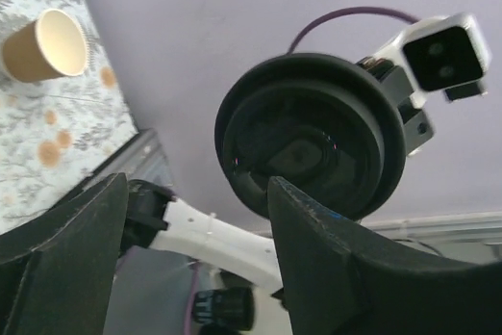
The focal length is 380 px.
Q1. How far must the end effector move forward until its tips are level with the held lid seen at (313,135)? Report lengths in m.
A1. 0.023 m

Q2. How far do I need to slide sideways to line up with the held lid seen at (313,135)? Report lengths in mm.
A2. right by 50 mm

